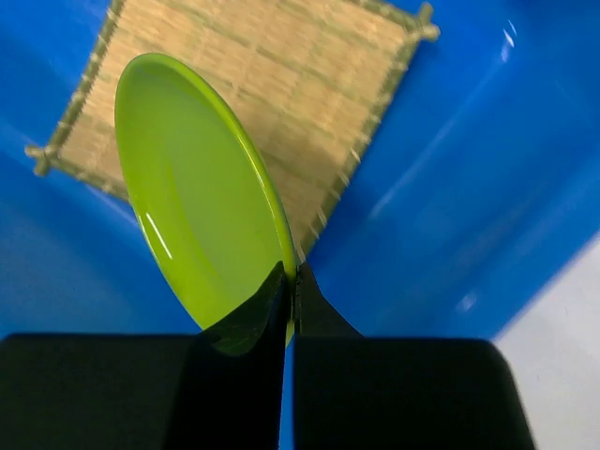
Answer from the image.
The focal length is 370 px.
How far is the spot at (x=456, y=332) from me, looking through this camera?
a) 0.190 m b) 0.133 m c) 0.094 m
a
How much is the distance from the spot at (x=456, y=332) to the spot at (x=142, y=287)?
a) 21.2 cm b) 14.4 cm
a
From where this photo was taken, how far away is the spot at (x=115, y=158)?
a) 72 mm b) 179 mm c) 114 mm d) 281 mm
d
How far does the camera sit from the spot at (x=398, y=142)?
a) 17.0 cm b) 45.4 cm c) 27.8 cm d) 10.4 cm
c
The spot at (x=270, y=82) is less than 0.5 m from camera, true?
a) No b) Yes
b
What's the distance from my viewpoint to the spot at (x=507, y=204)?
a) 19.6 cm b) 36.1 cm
a
